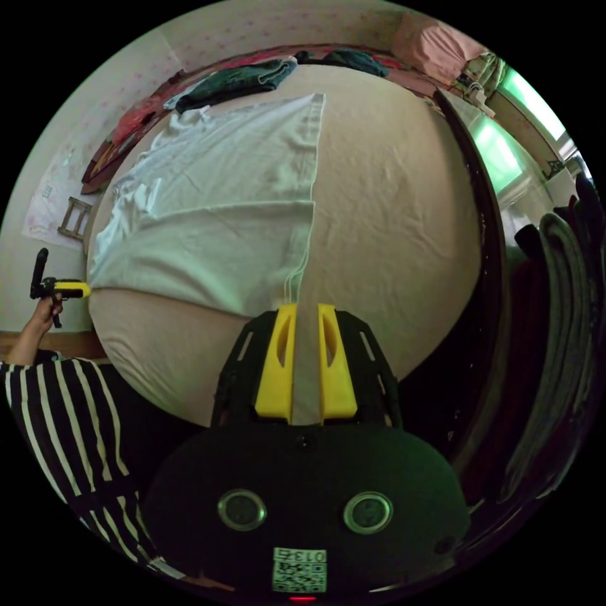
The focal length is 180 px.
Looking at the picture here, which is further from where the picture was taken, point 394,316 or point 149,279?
point 149,279

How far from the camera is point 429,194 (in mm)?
161

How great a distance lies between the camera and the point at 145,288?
7.74 inches

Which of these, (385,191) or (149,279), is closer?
(385,191)

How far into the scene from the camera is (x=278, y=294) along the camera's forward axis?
0.175 m

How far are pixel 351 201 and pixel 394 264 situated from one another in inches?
3.29

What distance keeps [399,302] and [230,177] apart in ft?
0.848

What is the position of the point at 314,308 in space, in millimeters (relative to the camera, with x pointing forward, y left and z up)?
(172, -10, 0)

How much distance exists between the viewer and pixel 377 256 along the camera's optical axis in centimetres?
16.6

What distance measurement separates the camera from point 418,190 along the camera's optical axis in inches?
6.40

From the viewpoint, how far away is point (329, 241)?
172 millimetres

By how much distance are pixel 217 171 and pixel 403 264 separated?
273mm

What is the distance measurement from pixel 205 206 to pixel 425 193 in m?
0.281

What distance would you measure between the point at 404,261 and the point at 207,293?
21.5 centimetres

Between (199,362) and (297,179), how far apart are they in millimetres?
244

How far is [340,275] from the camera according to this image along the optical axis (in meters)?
0.169

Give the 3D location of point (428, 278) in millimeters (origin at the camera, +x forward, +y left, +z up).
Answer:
(160, -132, 32)

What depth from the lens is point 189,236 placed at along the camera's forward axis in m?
0.189

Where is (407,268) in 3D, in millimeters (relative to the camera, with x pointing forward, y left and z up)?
(163, -106, 41)

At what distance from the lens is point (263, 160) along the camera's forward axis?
0.602 feet
